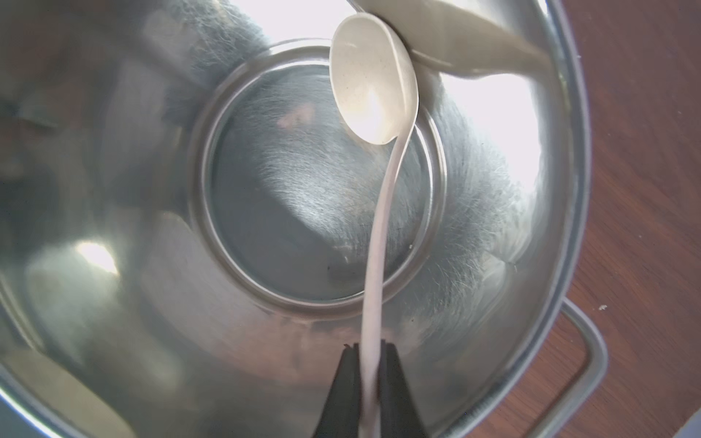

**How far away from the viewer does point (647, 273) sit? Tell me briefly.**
It's about 294 millimetres away.

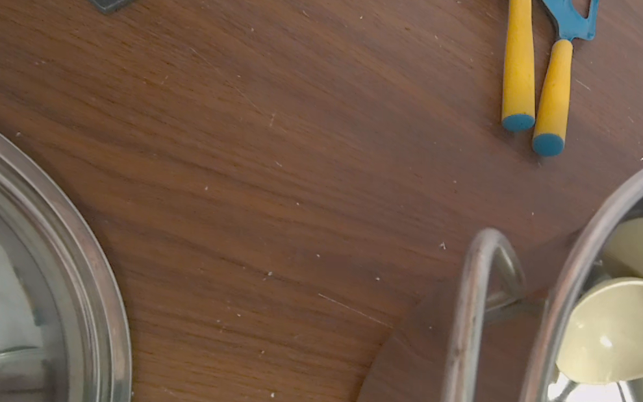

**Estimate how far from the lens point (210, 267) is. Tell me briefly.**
Close to 263 millimetres.

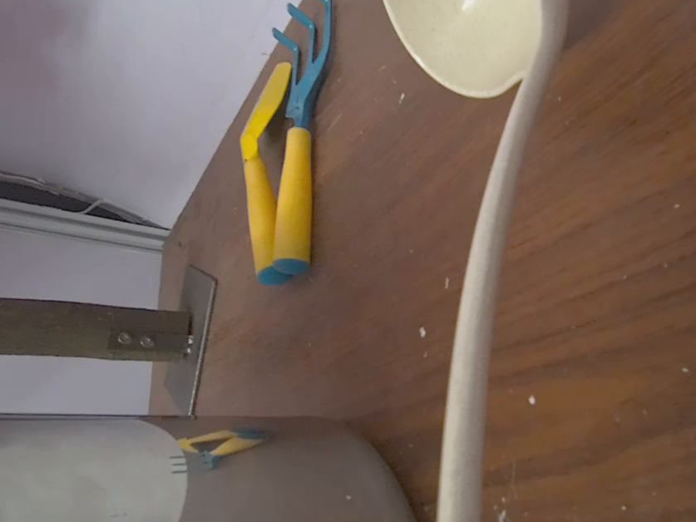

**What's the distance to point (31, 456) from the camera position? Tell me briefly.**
The camera is 202 millimetres from point (31, 456).

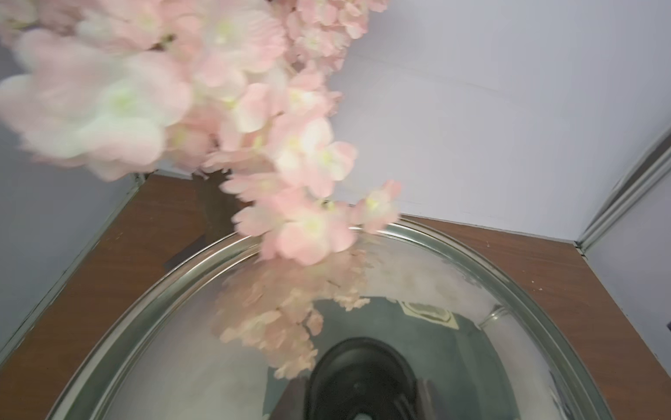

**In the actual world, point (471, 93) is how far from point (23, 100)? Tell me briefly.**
Around 628 millimetres.

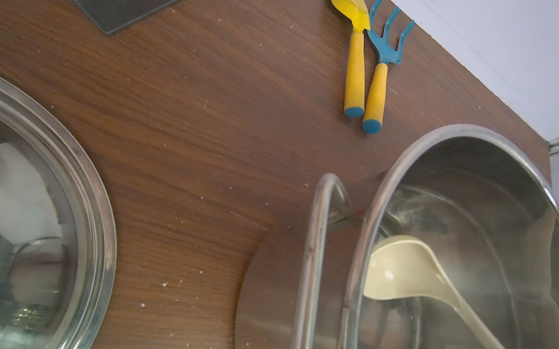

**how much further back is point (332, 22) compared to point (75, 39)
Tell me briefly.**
Roughly 176 millimetres.

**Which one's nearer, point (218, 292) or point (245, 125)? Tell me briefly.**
Looks like point (218, 292).

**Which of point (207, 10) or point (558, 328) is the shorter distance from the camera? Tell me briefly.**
That would be point (558, 328).

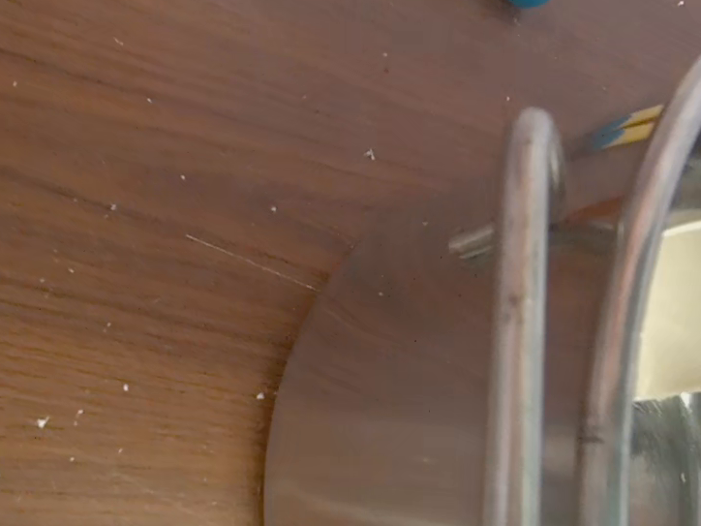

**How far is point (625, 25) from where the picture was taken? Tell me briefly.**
The camera is 424 millimetres from point (625, 25).

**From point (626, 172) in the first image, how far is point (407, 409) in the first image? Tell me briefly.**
approx 376 millimetres

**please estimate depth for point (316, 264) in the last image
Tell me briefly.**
Point (316, 264) in the last image sits about 289 millimetres away.

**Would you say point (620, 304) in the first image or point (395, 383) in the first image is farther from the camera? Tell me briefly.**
Point (620, 304) in the first image.

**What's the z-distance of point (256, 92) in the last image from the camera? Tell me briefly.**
Somewhere near 286 millimetres.

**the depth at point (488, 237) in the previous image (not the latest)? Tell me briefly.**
I'd say 238 millimetres.

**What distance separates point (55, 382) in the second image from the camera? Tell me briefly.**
Estimated at 227 millimetres.

